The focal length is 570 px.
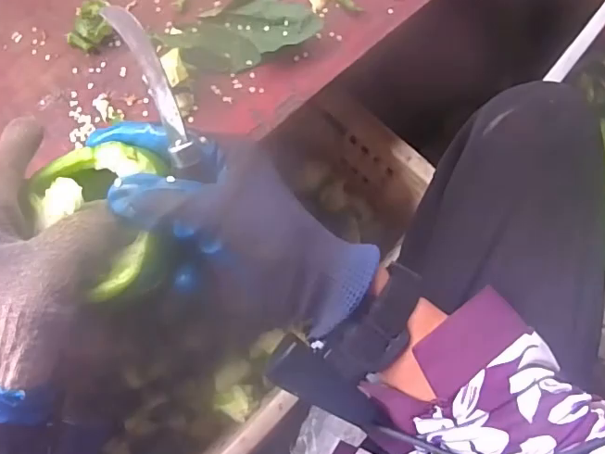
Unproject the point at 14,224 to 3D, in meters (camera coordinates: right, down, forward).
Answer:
(-0.151, 0.000, 0.275)

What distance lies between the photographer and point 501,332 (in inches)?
11.98

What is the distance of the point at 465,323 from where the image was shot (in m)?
0.307

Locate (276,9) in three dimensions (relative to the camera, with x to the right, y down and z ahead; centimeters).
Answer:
(-1.9, -17.5, 43.7)

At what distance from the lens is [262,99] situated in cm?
42.9

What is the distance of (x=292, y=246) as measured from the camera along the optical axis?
0.954ft

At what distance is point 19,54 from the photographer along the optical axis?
433 millimetres

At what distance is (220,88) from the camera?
0.430m

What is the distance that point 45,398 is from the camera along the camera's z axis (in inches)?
10.79

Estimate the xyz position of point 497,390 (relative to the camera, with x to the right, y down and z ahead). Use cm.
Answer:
(10.6, 8.8, 28.8)

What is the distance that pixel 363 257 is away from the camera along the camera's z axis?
0.993 feet

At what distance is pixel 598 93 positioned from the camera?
0.700m
